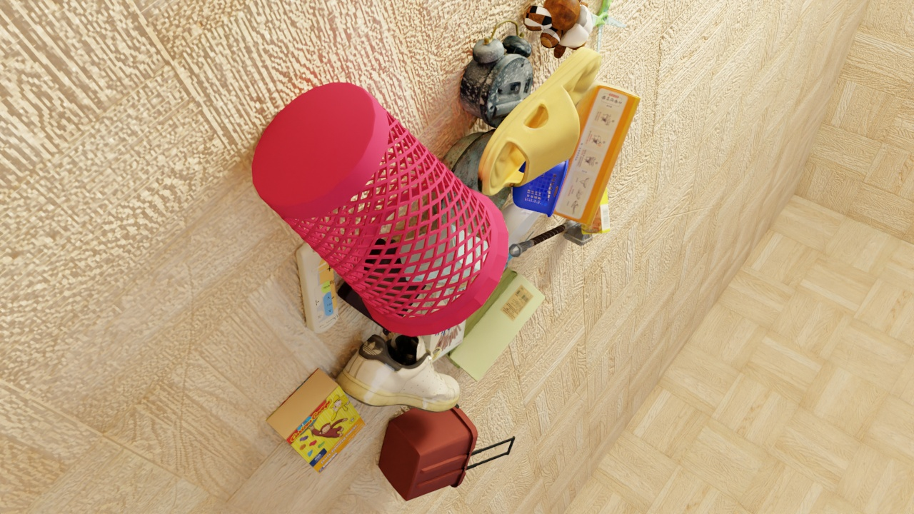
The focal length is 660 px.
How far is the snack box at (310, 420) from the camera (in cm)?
85.0
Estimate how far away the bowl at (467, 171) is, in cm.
85.2
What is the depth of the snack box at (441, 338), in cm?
99.2
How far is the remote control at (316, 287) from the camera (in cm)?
73.5
